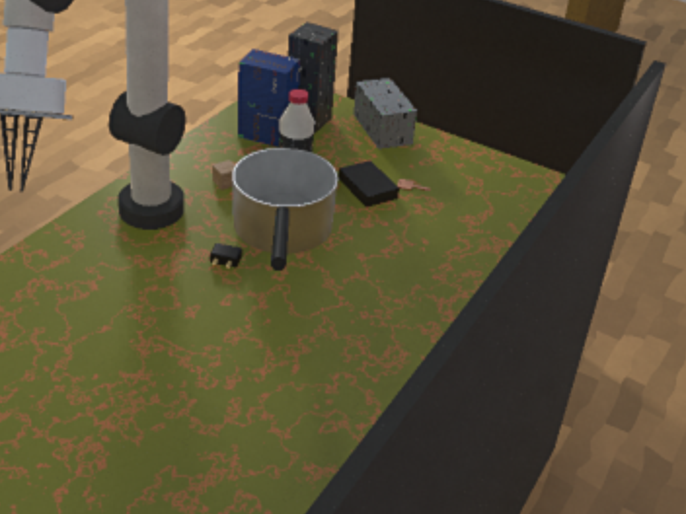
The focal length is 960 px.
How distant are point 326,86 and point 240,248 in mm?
447

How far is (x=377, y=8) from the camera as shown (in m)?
2.198

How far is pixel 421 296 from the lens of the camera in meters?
1.476

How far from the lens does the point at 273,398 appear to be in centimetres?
129.2

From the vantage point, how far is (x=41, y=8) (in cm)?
119.9

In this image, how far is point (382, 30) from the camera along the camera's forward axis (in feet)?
7.285

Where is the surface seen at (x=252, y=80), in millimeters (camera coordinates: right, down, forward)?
(-165, -321, 1713)

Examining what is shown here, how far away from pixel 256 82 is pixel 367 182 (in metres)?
0.276

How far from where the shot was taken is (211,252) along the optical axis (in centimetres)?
149.1

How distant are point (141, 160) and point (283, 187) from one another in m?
0.266

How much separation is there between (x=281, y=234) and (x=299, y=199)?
0.881ft

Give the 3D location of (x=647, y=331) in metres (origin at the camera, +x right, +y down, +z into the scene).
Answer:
(0.791, 0.191, 2.508)

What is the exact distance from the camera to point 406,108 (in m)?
1.782

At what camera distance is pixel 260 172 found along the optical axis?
161.4 cm
